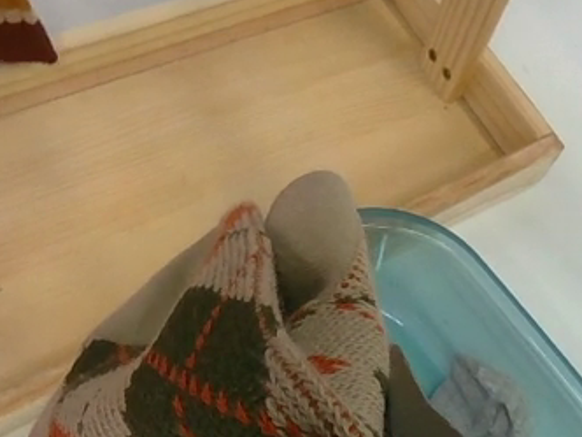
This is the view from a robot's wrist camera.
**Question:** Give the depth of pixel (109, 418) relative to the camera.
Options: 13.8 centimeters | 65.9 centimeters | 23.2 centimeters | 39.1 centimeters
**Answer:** 13.8 centimeters

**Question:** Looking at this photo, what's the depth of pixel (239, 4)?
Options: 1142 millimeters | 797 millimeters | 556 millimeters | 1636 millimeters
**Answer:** 556 millimeters

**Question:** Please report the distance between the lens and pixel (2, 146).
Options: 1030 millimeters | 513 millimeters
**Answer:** 513 millimeters

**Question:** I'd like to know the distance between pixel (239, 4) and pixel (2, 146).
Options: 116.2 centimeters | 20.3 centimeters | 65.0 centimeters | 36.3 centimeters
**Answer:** 20.3 centimeters

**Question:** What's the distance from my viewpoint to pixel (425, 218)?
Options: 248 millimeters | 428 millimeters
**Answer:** 428 millimeters

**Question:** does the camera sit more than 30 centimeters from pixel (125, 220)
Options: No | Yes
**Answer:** Yes

